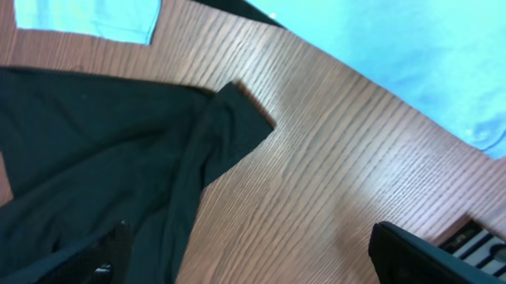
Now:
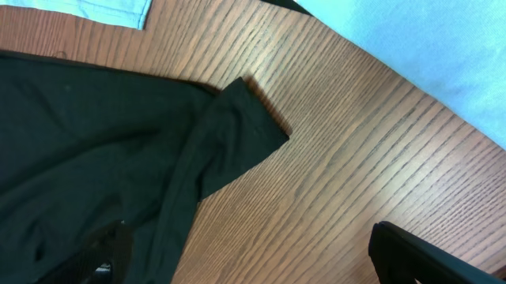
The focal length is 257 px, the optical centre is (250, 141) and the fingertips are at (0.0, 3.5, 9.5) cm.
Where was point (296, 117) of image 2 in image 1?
[278, 110]
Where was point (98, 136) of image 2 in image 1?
[112, 137]
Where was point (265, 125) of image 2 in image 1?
[253, 119]
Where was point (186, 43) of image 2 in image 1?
[186, 54]
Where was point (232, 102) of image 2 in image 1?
[226, 102]
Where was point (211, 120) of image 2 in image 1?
[209, 118]
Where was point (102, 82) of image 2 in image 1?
[115, 90]
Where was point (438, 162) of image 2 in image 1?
[394, 140]
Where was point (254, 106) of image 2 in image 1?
[244, 104]
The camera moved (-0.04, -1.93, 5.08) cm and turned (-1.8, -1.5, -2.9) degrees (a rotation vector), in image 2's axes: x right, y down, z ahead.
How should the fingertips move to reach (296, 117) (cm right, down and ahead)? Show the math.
Same point in image 1: (278, 110)
Lens distortion: small, but the shift is too small to rely on once the turn is undone
Estimated depth: about 23.6 cm
Right of the camera = (x - centre x) * depth / focal length = (296 - 250) * 23.6 / 257 = 4.2 cm
Down from the camera = (y - centre y) * depth / focal length = (117 - 141) * 23.6 / 257 = -2.2 cm
Offset = (right, down, depth) - fingertips = (4.2, -2.2, 23.6) - (0.0, 3.5, 9.5) = (4.2, -5.7, 14.1) cm
Between the fingers? no
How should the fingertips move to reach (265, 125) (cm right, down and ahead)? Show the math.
Same point in image 1: (253, 119)
Lens distortion: small
Without the rotation = (253, 119) rotated by (1.8, 1.5, 2.9) degrees = (261, 111)
Shift in y = 111 - 125 = -14 px
Pixels from centre = 111 - 141 = -30 px
Depth = (focal length * move down - pixels from centre * move ahead) / shift = (257 * (-1.93) - (-30) * 5.08) / (-14) = (-496.01 - (-152.4)) / (-14) = -343.61 / (-14) = 24.5 cm
Right of the camera = (x - centre x) * depth / focal length = (265 - 250) * 24.5 / 257 = 1.4 cm
Down from the camera = (y - centre y) * depth / focal length = (125 - 141) * 24.5 / 257 = -1.5 cm
Offset = (right, down, depth) - fingertips = (1.4, -1.5, 24.5) - (0.0, 3.5, 9.5) = (1.4, -5.0, 15.0) cm
Between the fingers? no
